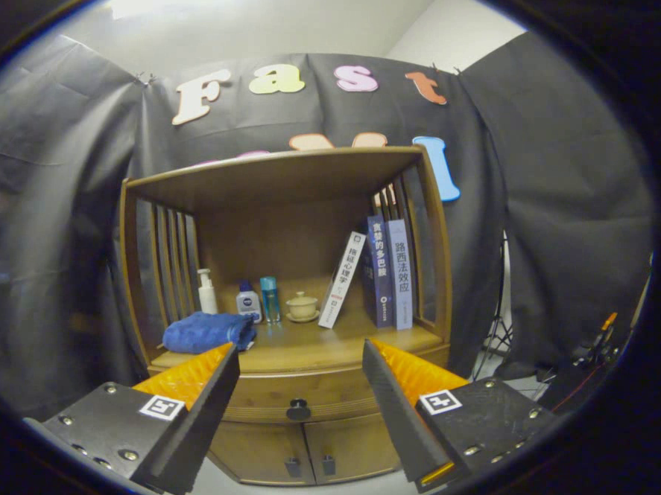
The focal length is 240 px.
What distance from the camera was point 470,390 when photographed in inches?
2.65

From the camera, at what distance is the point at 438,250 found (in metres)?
0.389

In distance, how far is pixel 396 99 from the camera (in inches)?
34.82

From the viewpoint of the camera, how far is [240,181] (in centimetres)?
43.8

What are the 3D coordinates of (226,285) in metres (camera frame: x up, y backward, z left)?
(-0.128, -0.662, 0.302)

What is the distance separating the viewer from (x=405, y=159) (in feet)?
1.380

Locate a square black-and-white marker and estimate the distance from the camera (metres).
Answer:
(162, 407), 0.049 metres

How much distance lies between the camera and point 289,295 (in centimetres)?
68.6

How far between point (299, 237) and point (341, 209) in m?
0.160

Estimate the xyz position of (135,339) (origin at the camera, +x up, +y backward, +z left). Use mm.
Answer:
(-368, -580, 660)

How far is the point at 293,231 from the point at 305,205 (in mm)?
99

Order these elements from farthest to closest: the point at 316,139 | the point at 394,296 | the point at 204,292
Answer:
the point at 316,139 > the point at 204,292 > the point at 394,296

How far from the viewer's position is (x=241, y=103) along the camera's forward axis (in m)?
0.792

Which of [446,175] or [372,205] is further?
[446,175]

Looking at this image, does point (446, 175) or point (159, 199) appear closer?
point (159, 199)

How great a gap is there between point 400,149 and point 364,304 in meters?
0.476

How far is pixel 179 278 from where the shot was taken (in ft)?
1.639

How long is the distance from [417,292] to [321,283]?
1.011 feet
